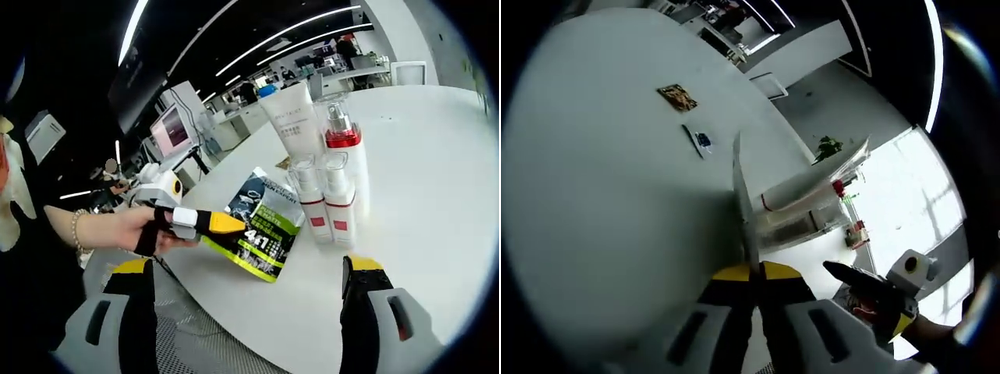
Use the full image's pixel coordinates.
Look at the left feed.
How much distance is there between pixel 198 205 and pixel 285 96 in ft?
1.398

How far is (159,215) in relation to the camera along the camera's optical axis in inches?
8.19

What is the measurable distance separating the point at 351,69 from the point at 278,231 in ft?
12.248

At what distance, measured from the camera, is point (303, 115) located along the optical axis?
0.154 m

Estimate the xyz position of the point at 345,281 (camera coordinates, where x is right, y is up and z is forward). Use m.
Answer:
(0.062, -0.059, 0.078)

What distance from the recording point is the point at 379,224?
0.163m

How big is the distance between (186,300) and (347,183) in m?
0.299

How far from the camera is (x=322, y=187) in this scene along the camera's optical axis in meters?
0.142

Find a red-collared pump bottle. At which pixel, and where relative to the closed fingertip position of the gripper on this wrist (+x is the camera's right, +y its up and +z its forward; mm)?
(343, 137), offset (80, 103, 4)

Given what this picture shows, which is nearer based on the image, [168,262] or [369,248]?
[369,248]

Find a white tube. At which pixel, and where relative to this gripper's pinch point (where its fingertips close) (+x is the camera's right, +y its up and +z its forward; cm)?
(292, 117), offset (3.8, 13.1, 3.4)

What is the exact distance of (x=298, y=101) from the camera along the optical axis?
0.482ft

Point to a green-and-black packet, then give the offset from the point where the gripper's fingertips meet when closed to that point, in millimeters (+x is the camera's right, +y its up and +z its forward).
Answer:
(261, 226), offset (9, 0, 103)

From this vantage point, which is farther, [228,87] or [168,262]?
[228,87]

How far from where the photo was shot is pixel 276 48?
375.1 cm

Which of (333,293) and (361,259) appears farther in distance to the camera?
(333,293)

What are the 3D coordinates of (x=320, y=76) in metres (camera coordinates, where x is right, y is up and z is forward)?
(0.881, 1.348, 1.512)

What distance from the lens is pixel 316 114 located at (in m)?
0.147

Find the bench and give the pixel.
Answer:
(421, 171)

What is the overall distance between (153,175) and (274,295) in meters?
0.252

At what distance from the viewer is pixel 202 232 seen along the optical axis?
0.699 ft
